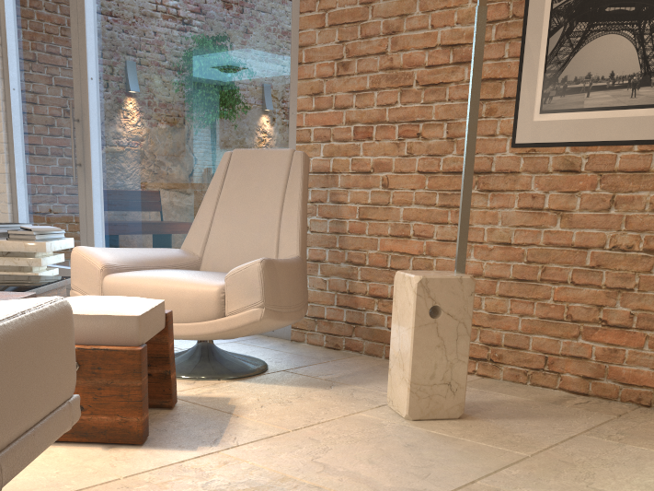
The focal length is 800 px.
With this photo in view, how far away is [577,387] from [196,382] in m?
1.60

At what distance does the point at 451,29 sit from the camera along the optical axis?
3770 mm

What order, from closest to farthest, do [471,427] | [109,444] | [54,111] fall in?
[109,444] < [471,427] < [54,111]

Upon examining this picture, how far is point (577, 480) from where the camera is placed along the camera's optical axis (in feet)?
7.44

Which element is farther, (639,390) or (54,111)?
(54,111)

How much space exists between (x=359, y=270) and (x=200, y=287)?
1.09 m

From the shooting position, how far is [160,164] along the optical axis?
17.2ft

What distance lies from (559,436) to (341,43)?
226cm

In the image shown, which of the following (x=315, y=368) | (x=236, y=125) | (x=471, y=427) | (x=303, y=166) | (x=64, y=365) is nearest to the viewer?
(x=64, y=365)

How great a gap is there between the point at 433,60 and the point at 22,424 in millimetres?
2735

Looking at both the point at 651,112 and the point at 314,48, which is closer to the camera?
the point at 651,112

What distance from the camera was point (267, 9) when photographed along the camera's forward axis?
4.61 m

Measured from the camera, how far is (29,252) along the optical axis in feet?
14.8

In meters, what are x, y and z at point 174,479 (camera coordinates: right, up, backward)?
(-0.42, -0.64, -2.14)

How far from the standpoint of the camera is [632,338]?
10.6 ft

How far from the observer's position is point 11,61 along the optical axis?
6249 millimetres

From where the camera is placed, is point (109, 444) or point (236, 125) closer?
point (109, 444)

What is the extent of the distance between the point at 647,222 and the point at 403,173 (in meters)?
1.15

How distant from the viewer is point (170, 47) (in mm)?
5130

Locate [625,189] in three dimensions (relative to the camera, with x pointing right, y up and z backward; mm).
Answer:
(1144, 199, -3267)

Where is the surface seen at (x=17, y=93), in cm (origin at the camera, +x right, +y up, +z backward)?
(-231, 111, -628)

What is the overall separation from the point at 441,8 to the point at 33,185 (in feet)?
12.1

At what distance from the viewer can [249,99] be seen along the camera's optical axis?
185 inches
